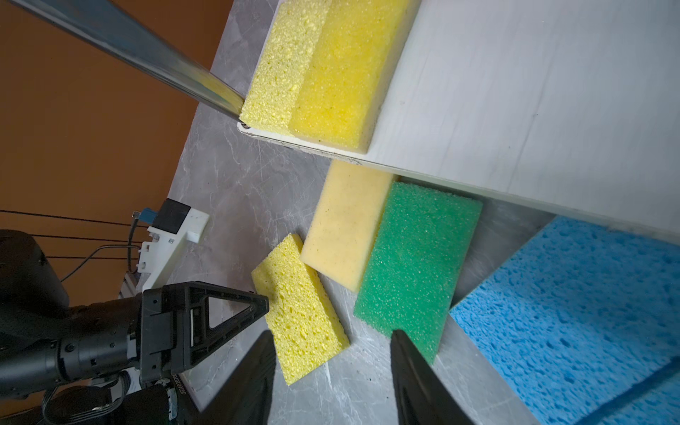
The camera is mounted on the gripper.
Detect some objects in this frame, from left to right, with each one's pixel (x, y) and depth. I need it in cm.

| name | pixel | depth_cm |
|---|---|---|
| yellow sponge | [276, 84] | 22.2 |
| yellow sponge | [307, 330] | 23.6 |
| yellow sponge | [340, 239] | 22.8 |
| yellow sponge | [360, 45] | 17.0 |
| green sponge | [418, 254] | 18.7 |

